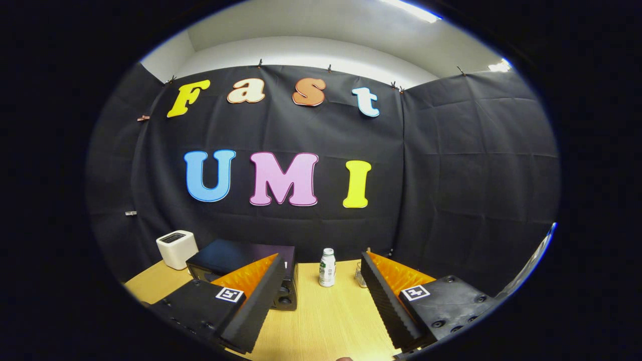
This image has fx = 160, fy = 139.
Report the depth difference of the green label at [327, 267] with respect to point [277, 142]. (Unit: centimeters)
-30.5 centimeters
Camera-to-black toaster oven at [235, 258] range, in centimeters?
40.4 centimeters
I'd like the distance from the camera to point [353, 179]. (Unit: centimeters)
95.1 centimeters
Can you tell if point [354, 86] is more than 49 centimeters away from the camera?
Yep
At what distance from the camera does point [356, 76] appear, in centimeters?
97.3 centimeters
